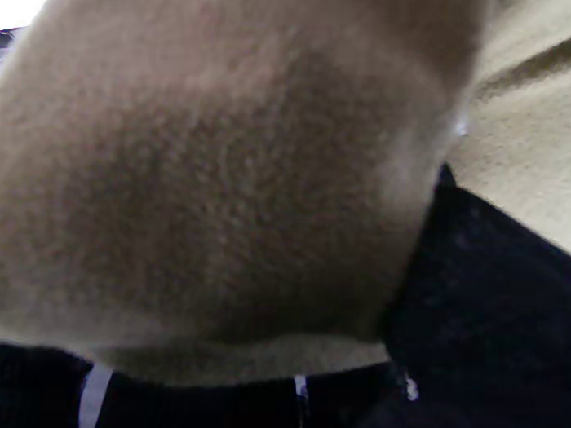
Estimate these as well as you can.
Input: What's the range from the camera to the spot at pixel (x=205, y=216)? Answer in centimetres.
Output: 7.1 centimetres
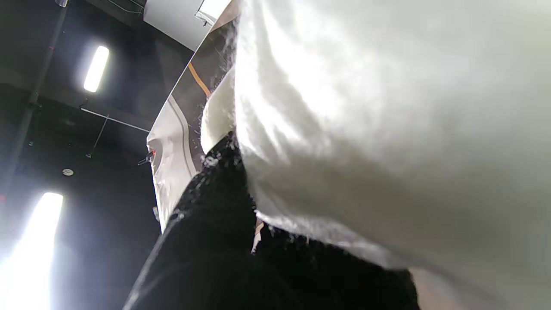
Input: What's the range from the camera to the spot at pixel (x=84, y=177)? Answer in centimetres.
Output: 288.6 centimetres
